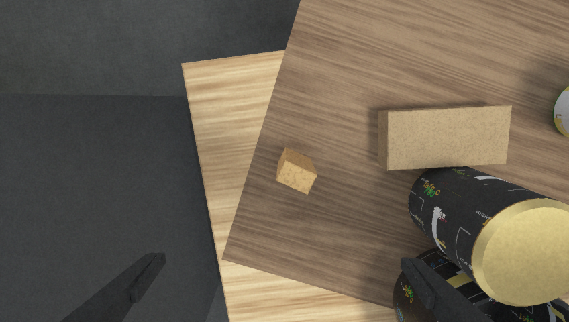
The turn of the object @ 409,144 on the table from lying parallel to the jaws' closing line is 4°.
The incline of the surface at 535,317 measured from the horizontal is 84°.
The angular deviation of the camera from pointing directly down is 12°.
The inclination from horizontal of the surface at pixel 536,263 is 0°.
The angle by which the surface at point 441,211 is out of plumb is 0°.
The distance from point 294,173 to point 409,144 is 105 millimeters.
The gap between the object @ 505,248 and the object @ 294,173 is 100 millimeters.
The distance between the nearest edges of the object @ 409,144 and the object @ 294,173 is 63 millimeters.
